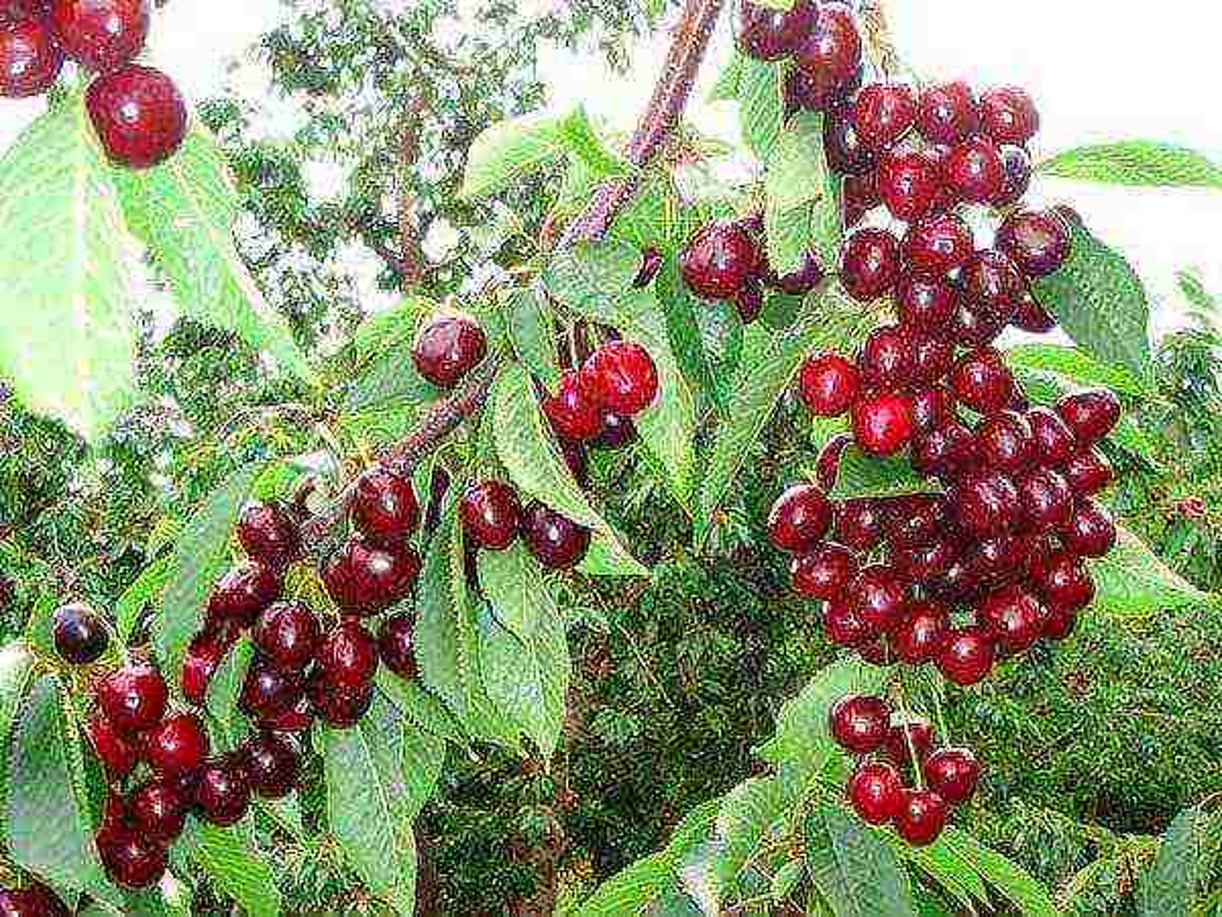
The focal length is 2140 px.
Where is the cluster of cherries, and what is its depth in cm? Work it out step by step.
Position in the image: (897, 765)
Edges: (836, 704), (948, 818)
Apparent size = √((948 - 836)² + (818 - 704)²) = 160 px
Actual size ≈ 5.3 cm
Distance = focal length · actual size / apparent size = 2140 · 5.3 / 160 = 70.9 cm
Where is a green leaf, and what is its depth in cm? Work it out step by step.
Position in the image: (204, 245)
Edges: (159, 166), (308, 382)
Apparent size = √((308 - 159)² + (382 - 166)²) = 262 px
Actual size ≈ 6.0 cm
Distance = focal length · actual size / apparent size = 2140 · 6.0 / 262 = 49.0 cm
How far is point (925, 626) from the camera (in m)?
0.659
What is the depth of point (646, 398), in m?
0.650
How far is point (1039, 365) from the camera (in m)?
0.730
